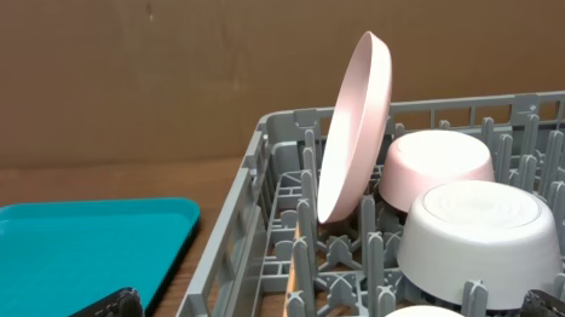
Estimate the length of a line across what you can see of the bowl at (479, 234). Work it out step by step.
True size ≈ 10.4 cm
Opposite edges: (404, 230), (560, 257)
Size in pixels = sqrt((560 - 404)^2 + (257 - 230)^2) = 158 px
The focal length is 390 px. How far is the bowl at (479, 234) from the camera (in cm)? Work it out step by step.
Depth = focal length * true size / size in pixels = 390 * 10.4 / 158 = 25.7 cm
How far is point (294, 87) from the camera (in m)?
0.589
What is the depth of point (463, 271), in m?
0.248
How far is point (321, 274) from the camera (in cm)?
34.8
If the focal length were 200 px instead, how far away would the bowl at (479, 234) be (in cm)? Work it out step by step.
Depth = focal length * true size / size in pixels = 200 * 10.4 / 158 = 13.2 cm
